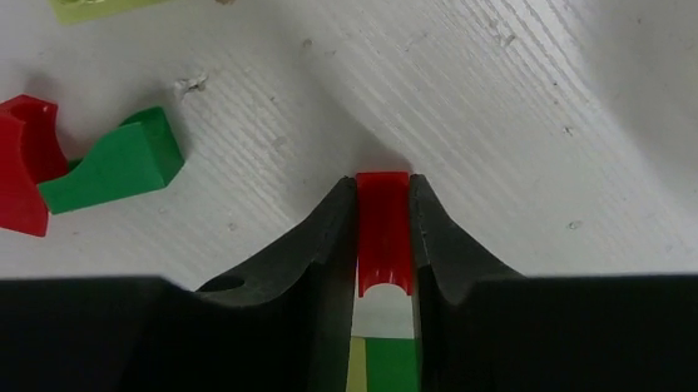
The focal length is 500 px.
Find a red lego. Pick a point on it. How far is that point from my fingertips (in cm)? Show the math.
Where the fingertips would meet: pixel (384, 188), depth ≈ 14.9 cm
Red lego: pixel (381, 252), depth ≈ 14.3 cm
Forward = object depth − fingertip depth = 14.3 − 14.9 = -0.6 cm
Right of the fingertips ≈ -0.1 cm
Down from the fingertips ≈ 1.8 cm
Total distance = √(forward² + right² + down²) = √((-0.6)² + (-0.1)² + 1.8²) = 1.9 cm
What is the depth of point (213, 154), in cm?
14.6
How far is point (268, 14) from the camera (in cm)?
13.4
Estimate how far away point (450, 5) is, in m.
0.138
